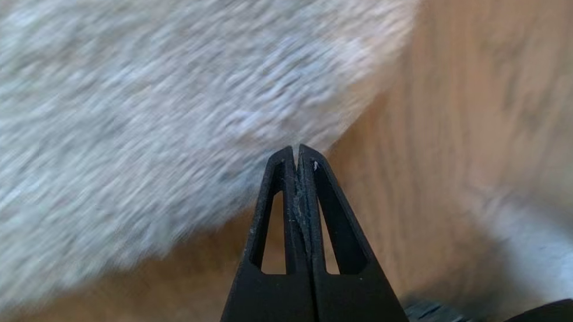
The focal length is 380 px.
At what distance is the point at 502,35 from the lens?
22.6 cm

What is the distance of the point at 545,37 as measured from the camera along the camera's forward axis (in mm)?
248

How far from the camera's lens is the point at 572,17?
252 millimetres

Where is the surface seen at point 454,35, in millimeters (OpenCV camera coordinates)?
(87, -65, 205)

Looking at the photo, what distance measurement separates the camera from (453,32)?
0.203 metres

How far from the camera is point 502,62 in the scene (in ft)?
0.783

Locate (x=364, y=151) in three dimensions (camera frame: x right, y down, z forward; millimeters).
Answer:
(41, -5, 207)

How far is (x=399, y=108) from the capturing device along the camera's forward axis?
0.680 feet

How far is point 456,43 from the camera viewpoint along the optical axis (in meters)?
0.208

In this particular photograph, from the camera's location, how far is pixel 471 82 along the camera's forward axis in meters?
0.231

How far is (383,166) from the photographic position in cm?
22.2

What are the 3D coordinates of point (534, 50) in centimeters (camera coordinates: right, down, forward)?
(15.6, -7.0, 25.0)
